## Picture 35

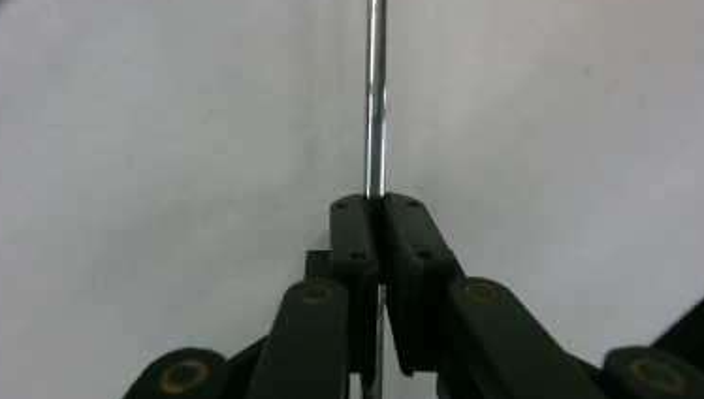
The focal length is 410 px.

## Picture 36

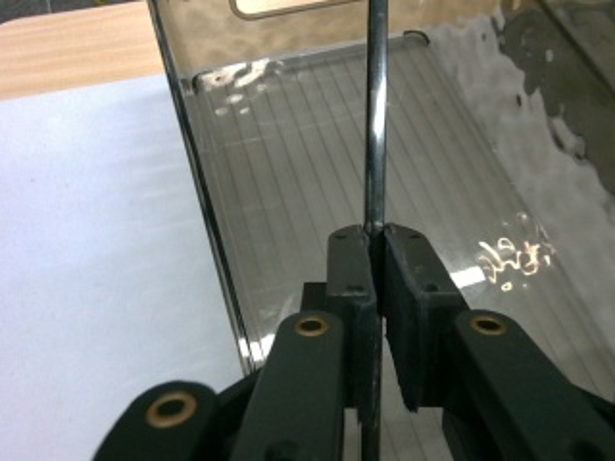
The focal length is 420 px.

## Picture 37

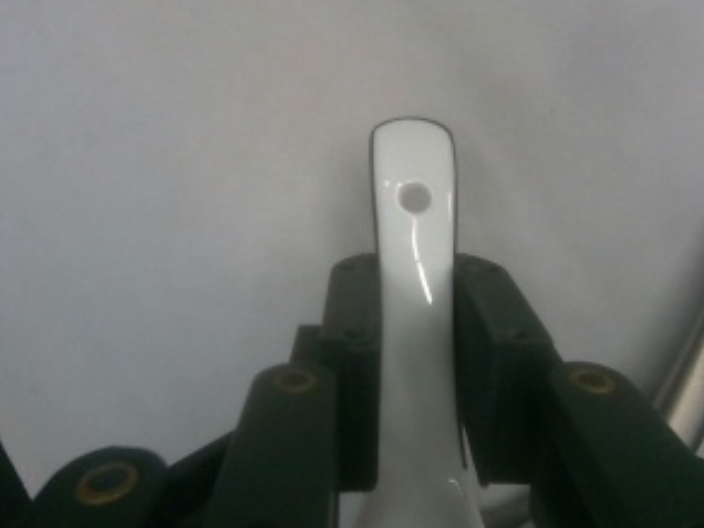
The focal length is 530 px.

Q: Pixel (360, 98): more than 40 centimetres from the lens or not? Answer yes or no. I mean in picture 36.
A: No.
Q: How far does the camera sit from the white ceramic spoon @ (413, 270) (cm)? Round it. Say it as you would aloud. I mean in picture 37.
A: Nine centimetres.
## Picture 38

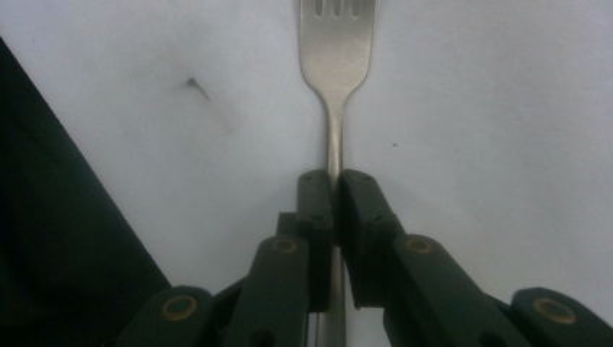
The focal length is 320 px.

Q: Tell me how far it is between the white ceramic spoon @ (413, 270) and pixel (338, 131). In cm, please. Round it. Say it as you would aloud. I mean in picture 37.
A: Six centimetres.
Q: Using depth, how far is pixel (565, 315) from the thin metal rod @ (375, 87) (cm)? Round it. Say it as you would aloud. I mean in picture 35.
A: Ten centimetres.
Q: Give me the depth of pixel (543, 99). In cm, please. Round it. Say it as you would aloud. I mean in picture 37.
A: Thirteen centimetres.
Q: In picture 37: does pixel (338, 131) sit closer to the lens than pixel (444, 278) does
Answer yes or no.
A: No.
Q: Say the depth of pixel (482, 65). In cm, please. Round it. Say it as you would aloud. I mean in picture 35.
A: Thirteen centimetres.
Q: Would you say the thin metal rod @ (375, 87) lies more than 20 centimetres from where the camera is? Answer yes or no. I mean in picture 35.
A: No.
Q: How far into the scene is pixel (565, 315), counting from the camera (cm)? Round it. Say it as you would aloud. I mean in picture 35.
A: Fourteen centimetres.
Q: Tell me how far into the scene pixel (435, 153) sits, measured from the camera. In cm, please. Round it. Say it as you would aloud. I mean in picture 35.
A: Thirteen centimetres.
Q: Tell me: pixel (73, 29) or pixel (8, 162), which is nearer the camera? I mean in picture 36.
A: Pixel (8, 162).
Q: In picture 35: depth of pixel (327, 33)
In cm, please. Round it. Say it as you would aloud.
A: Twelve centimetres.
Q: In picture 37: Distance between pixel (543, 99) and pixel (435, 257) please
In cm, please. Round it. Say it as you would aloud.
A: Seven centimetres.
